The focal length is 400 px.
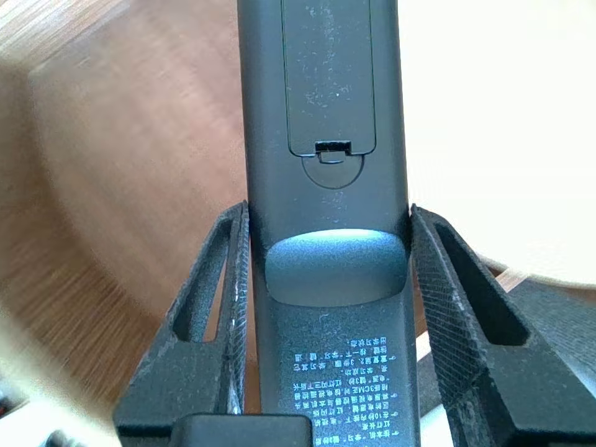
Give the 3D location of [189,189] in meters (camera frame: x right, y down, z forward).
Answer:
(-0.072, -0.022, 0.265)

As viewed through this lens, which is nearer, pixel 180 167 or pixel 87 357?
pixel 87 357

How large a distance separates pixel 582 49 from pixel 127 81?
9.83 inches

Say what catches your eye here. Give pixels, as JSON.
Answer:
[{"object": "black remote control", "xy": [326, 123]}]

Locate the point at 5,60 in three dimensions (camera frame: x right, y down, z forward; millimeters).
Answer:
(-150, -83, 200)

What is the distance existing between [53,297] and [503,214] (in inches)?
9.09

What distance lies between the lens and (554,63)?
0.20 metres

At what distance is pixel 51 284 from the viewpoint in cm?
19.9

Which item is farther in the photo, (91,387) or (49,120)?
(49,120)

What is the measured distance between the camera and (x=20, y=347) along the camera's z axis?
0.16 metres

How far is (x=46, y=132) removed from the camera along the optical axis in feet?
0.79

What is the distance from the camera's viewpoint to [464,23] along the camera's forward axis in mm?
187

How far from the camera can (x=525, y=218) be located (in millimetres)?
209

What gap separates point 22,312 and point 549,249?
0.26 metres

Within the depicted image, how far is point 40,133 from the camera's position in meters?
0.24

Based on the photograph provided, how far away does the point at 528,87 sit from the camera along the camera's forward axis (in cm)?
19.7

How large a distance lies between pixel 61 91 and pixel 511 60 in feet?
0.82
